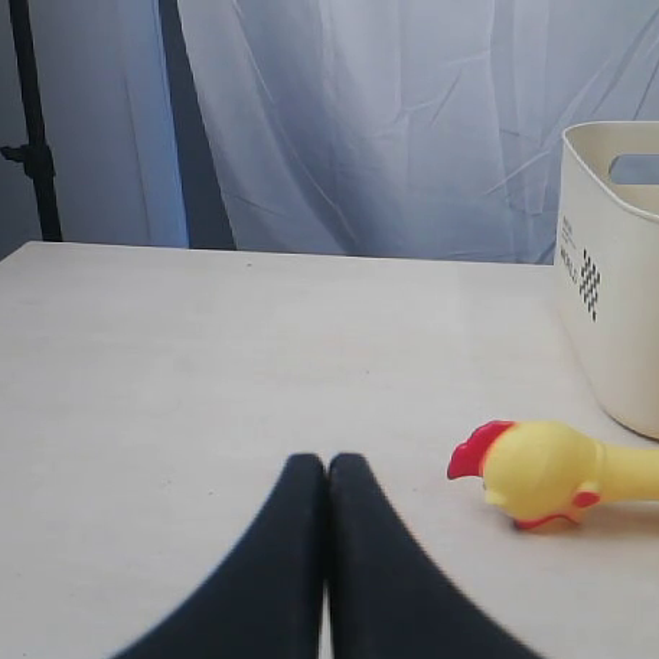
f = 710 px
The side offset from the fingertips to the long yellow rubber chicken at pixel (545, 472) works out to 108 mm right.
Along the gripper's pointing direction, the long yellow rubber chicken at pixel (545, 472) lies ahead of the fingertips by 200 mm.
